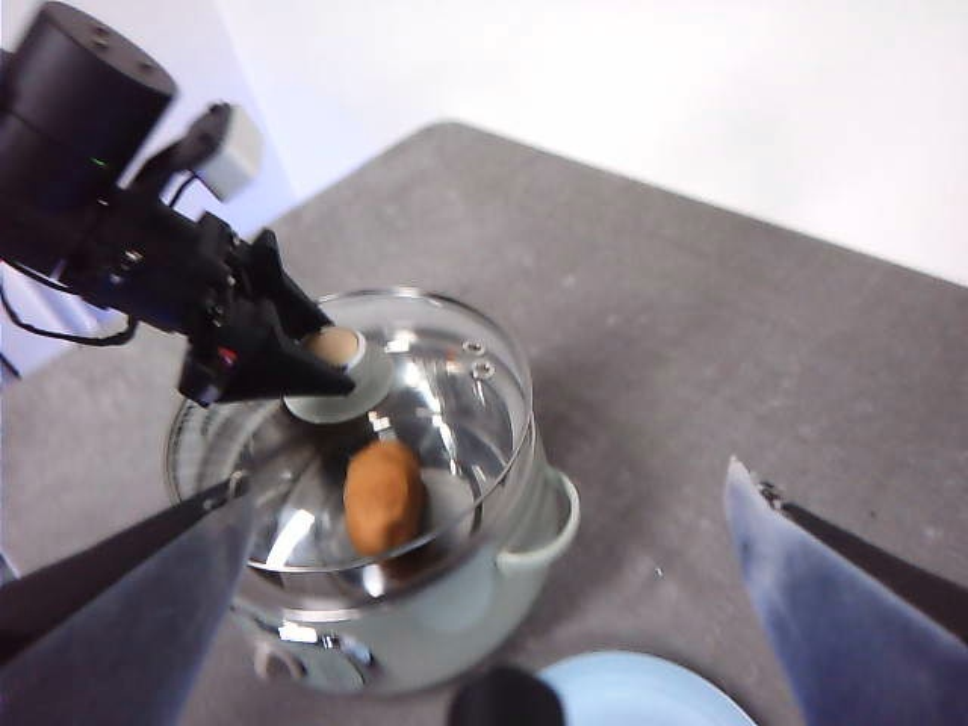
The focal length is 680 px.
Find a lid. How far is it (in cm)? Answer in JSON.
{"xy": [456, 404], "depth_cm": 54.0}
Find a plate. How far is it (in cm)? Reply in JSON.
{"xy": [616, 688], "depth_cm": 45.3}
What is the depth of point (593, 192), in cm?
87.4
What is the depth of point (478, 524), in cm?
41.9
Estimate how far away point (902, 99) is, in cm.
60.4
